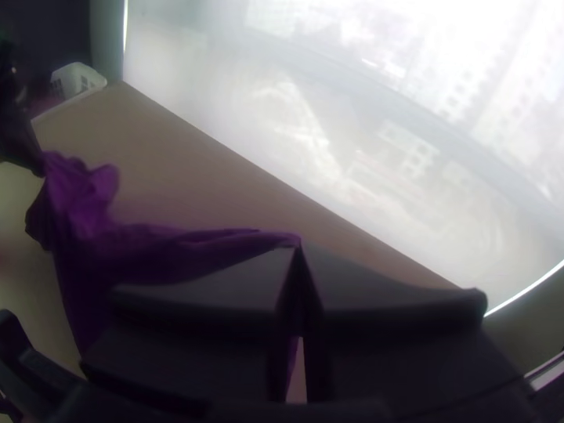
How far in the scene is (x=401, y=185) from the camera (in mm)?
666

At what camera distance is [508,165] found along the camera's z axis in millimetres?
453

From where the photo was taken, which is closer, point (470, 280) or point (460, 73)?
point (460, 73)

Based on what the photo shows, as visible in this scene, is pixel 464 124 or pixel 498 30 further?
pixel 464 124

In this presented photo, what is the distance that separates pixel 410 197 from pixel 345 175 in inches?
7.83

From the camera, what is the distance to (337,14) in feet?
1.584

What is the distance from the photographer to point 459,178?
0.555 meters

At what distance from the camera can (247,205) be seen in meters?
0.524

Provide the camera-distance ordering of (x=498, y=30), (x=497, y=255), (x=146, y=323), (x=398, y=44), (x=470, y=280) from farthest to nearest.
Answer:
1. (x=470, y=280)
2. (x=497, y=255)
3. (x=398, y=44)
4. (x=498, y=30)
5. (x=146, y=323)

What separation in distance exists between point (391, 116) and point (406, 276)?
36.9cm

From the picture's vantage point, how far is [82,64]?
0.748 metres

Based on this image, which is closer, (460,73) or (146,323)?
(146,323)

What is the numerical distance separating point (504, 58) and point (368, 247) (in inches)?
19.49

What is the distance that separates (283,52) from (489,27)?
51.0 centimetres

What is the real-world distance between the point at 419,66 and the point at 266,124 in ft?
1.571

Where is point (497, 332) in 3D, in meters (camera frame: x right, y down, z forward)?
(0.842, 0.529, 0.744)

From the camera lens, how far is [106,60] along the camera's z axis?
43.48 inches

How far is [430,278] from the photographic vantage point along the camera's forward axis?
1.627 ft

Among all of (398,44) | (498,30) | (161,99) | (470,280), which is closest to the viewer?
(498,30)

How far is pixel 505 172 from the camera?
0.467 metres

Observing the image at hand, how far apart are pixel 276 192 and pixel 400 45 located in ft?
1.380

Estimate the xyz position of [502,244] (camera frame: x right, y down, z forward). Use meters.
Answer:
(0.611, 0.116, 0.564)

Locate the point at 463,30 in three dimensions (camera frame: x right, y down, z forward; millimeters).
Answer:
(360, -352, 351)
